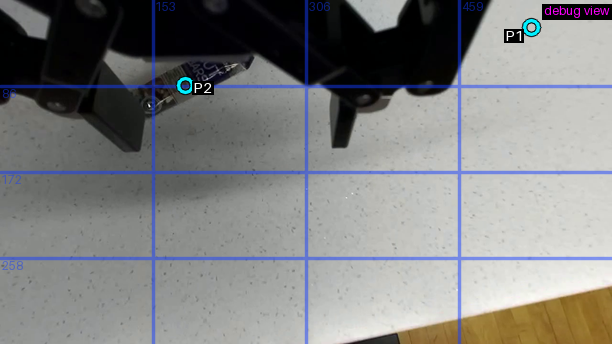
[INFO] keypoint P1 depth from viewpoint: 41.0 cm.
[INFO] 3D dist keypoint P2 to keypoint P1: 40.1 cm.
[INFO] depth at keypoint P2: 36.0 cm.
